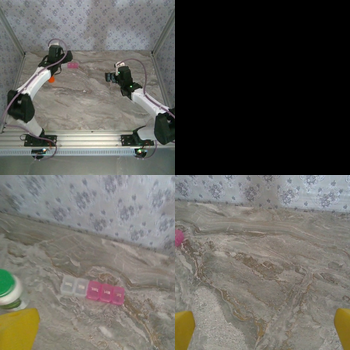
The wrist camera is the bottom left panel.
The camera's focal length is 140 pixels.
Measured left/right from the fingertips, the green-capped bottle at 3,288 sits 15.3 centimeters to the left.
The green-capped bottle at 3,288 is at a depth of 20.3 centimeters.
